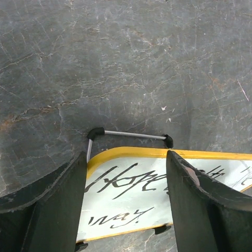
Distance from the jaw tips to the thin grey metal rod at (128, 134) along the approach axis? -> 12.7 cm
